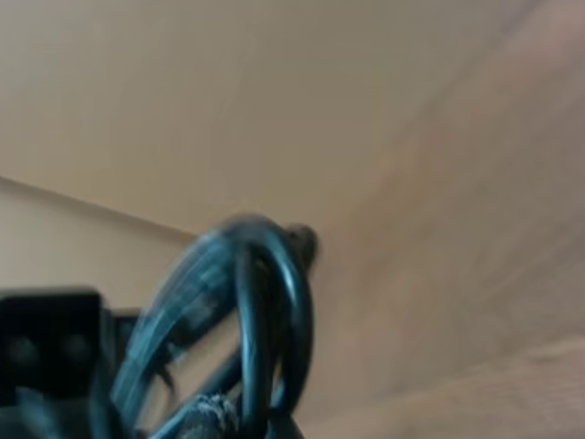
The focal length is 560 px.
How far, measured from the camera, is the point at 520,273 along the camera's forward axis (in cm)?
54.4

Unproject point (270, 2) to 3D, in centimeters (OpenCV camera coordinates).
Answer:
(-2.7, -25.5, 65.7)

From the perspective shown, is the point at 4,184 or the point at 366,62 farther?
the point at 4,184

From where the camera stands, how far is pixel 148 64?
2.453 feet

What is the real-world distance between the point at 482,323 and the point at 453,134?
0.249 meters

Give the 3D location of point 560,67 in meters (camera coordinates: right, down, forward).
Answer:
(0.266, -0.151, 0.572)

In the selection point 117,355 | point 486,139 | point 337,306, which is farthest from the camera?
point 337,306

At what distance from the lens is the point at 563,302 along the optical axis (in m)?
0.491

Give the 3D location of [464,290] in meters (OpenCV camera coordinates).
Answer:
(0.184, 0.077, 0.610)

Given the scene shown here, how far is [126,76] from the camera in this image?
76.9 centimetres

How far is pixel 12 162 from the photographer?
965 millimetres

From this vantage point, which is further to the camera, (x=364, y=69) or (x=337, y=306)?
(x=337, y=306)

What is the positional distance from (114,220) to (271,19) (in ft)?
2.029

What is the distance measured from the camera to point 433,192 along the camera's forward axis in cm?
70.8

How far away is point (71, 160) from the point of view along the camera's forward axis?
94.6cm

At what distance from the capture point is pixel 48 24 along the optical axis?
70.0cm

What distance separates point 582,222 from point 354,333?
0.373 m

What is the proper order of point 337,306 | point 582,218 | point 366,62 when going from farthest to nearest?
1. point 337,306
2. point 366,62
3. point 582,218

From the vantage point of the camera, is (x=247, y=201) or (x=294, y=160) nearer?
(x=294, y=160)

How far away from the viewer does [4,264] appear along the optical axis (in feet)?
3.274

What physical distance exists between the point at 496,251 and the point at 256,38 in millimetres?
383

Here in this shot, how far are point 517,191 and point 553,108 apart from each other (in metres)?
0.086

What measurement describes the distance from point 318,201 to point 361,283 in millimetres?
226
